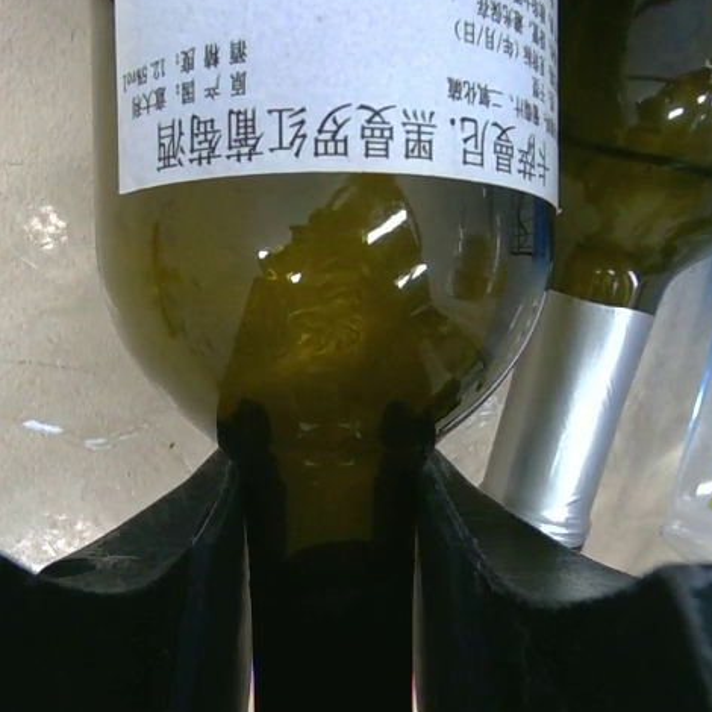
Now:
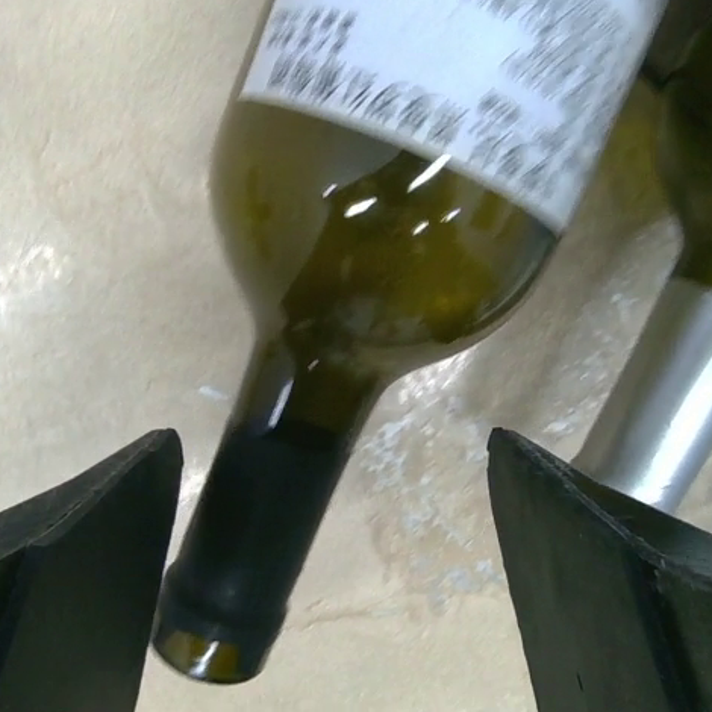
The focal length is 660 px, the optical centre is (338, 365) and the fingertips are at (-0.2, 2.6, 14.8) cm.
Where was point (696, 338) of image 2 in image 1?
[575, 351]
